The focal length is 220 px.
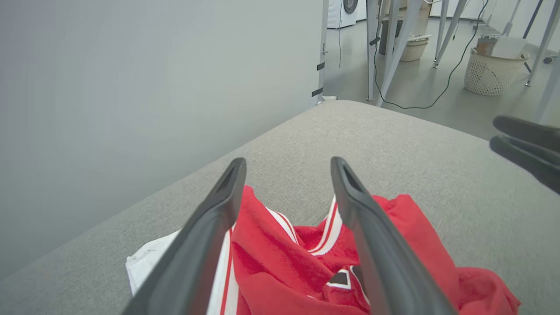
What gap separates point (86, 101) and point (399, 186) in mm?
554

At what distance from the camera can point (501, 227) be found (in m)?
0.251

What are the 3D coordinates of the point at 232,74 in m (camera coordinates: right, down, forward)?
(-0.122, -0.199, 0.557)

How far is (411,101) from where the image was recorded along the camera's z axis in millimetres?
1605

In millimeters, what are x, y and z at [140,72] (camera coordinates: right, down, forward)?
(-276, -155, 417)

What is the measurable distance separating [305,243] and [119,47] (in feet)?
1.492

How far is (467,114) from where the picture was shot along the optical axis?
1493mm

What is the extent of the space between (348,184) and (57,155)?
0.535 metres

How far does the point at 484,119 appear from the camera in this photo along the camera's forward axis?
1406mm

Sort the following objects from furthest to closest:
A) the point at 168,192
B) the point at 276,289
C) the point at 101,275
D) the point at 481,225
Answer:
the point at 168,192 > the point at 481,225 > the point at 101,275 > the point at 276,289

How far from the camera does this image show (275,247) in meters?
0.208

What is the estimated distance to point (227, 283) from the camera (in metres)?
0.195

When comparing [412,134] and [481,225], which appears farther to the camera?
[412,134]

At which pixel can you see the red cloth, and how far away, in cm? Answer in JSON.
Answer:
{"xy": [280, 271], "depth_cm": 19.5}

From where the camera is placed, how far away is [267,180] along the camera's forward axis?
1.093ft

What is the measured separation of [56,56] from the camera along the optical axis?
12.81 inches

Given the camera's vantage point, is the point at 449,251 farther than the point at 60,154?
No

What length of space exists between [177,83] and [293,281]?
1.508 feet
